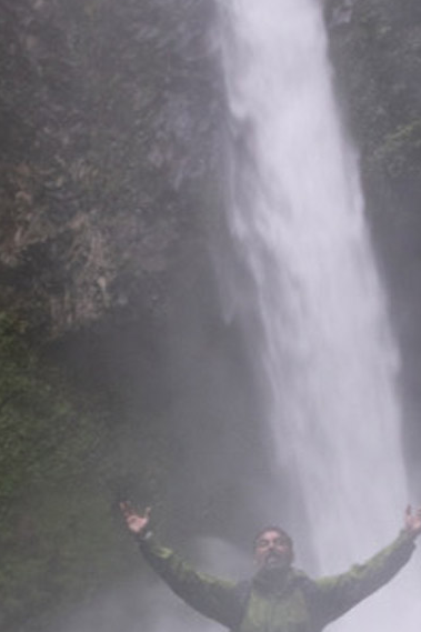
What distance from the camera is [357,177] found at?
17.7 m

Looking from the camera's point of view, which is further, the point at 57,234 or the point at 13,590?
the point at 57,234

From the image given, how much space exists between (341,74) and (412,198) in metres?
2.65

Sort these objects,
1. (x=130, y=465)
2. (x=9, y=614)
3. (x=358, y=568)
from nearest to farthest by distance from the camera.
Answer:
(x=358, y=568) < (x=9, y=614) < (x=130, y=465)

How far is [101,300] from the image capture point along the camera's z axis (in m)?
18.3

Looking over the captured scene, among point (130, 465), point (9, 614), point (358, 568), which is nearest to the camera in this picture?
point (358, 568)

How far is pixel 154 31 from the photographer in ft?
64.7

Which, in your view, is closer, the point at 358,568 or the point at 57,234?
the point at 358,568

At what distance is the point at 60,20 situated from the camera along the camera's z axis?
65.9 ft

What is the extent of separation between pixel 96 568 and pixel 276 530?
34.4 feet

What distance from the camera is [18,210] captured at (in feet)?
62.0

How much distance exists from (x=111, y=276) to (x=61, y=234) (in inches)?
48.9

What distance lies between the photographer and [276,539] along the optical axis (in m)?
6.02

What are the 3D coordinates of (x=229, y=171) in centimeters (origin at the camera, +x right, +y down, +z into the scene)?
(35, -252, 1872)

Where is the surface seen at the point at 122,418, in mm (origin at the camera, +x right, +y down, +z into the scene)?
(-1534, 1798, 18243)

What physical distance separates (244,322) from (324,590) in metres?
12.3

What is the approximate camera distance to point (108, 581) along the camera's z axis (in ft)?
52.4

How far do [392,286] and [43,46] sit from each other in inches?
308

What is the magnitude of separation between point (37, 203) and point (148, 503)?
572 centimetres

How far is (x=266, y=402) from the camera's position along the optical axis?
18.1 m

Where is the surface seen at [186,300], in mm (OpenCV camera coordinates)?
(-417, -254, 18285)

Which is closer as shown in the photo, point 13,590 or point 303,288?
point 13,590

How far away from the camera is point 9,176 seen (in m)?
19.1
